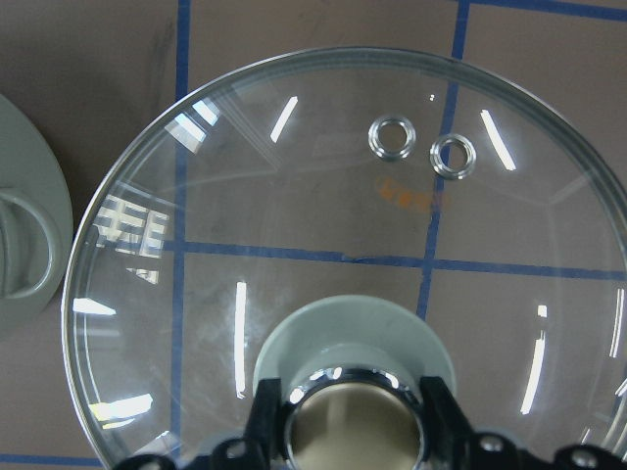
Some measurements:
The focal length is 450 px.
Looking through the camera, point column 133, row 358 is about 22.0 centimetres away.
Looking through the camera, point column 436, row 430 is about 13.2 centimetres away.
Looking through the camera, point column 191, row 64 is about 38.6 centimetres away.
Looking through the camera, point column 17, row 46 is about 37.6 centimetres away.
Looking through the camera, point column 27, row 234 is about 30.6 centimetres away.
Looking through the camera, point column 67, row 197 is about 37.0 centimetres away.
